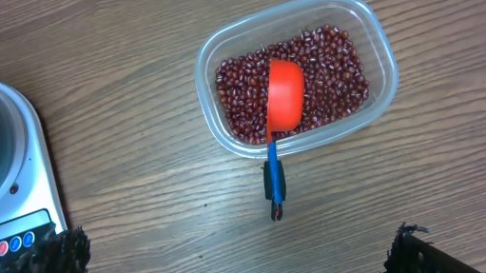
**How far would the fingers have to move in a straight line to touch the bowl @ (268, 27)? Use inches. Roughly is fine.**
9 inches

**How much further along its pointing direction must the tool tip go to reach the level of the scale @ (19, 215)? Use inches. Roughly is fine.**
7 inches

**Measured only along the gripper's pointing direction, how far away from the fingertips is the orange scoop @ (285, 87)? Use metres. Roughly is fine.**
0.17 metres

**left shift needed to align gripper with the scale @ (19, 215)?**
yep

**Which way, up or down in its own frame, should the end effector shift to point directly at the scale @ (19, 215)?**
down

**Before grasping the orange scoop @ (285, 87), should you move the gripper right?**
yep

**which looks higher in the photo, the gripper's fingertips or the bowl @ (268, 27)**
the bowl @ (268, 27)

